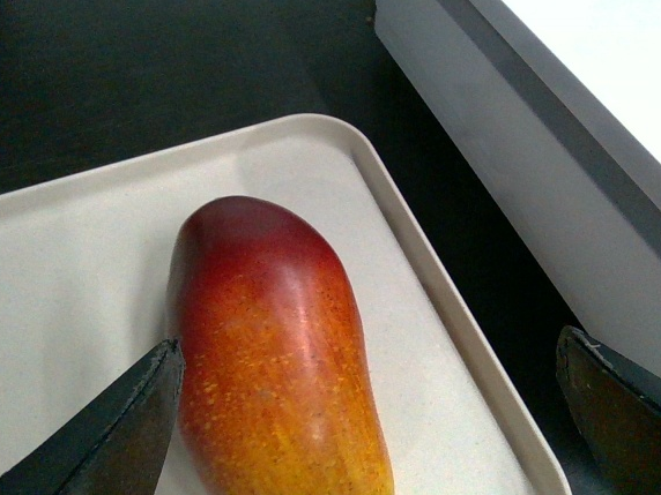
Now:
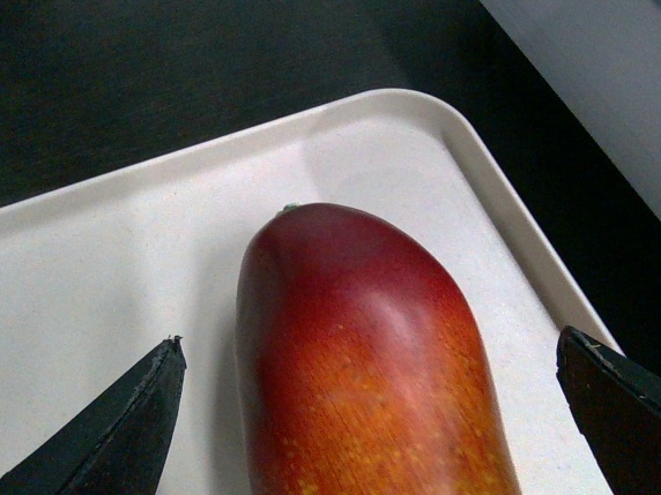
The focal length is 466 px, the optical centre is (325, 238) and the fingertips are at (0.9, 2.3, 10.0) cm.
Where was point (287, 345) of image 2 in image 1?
[200, 290]
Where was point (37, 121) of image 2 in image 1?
[5, 134]
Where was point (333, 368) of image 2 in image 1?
[232, 304]
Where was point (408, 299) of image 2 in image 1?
[293, 259]
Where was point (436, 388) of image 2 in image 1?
[306, 317]
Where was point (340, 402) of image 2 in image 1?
[236, 326]
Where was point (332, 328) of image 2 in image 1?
[234, 277]
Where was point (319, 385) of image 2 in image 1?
[222, 316]
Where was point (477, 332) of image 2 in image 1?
[348, 285]
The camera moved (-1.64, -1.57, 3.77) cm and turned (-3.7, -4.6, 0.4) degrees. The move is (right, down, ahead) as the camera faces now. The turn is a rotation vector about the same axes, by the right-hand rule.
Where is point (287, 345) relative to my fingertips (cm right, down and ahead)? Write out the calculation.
Same point in image 1: (200, 290)
Lens distortion: small
Without the rotation = (200, 290) rotated by (3.7, 4.6, -0.4) degrees = (240, 260)
Shift in y = 260 - 345 = -85 px
Pixels from centre = 260 - 238 = 22 px
Depth = (focal length · move down - pixels from centre · move ahead) / shift = (466 · (-1.57) - 22 · 3.77) / (-85) = (-731.62 - 82.94) / (-85) = -814.56 / (-85) = 9.6 cm
Right of the camera = (x - centre x) · depth / focal length = (287 - 325) · 9.6 / 466 = -0.8 cm
Down from the camera = (y - centre y) · depth / focal length = (345 - 238) · 9.6 / 466 = 2.2 cm
Offset = (right, down, depth) - fingertips = (-0.8, 2.2, 9.6) - (0.9, 2.3, 10.0) = (-1.7, -0.1, -0.4) cm
Between the fingers? yes
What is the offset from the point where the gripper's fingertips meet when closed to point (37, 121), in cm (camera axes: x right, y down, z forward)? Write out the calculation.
Same point in image 1: (5, 134)
Lens distortion: small, but the shift is too small to rely on once the turn is undone
Depth ≈ 21.2 cm
Right of the camera = (x - centre x) · depth / focal length = (37 - 325) · 21.2 / 466 = -13.1 cm
Down from the camera = (y - centre y) · depth / focal length = (121 - 238) · 21.2 / 466 = -5.3 cm
Offset = (right, down, depth) - fingertips = (-13.1, -5.3, 21.2) - (0.9, 2.3, 10.0) = (-14.0, -7.6, 11.2) cm
Between the fingers? no
